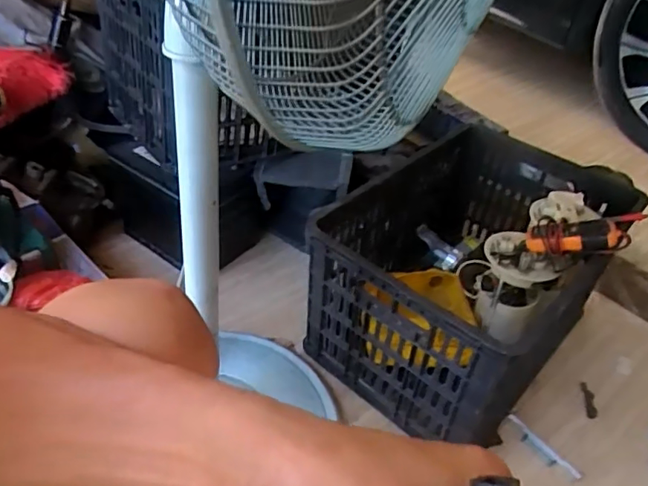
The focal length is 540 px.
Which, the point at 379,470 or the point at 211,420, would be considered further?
the point at 211,420

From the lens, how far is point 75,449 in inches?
9.27

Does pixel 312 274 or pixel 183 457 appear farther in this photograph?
pixel 312 274

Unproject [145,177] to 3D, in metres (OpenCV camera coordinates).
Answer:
(-0.310, -0.113, 0.932)

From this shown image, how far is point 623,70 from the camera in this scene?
1.49 metres

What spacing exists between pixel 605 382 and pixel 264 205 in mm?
671

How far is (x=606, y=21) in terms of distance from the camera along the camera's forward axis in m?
1.53

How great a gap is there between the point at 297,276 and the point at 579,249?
49.5 centimetres

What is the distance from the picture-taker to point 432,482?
0.20 m

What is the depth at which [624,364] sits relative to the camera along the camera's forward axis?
94.7 centimetres

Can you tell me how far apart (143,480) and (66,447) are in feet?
0.13

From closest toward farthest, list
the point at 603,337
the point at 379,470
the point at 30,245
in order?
1. the point at 379,470
2. the point at 30,245
3. the point at 603,337

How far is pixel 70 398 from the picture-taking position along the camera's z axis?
0.775 feet

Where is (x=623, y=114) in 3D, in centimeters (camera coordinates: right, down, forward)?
(84.3, -36.1, 155.9)

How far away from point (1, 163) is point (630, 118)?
156.3cm

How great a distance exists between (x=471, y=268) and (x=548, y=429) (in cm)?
30.7

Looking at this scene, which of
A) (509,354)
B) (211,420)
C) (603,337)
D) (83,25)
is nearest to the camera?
(211,420)

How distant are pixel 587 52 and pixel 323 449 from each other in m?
1.82

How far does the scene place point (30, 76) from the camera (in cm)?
96.9

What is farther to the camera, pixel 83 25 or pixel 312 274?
pixel 83 25

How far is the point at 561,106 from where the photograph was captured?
1.71 metres

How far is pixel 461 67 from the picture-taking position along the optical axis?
73.74 inches

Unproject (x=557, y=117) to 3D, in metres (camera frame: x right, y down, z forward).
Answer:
(0.698, -0.377, 1.649)
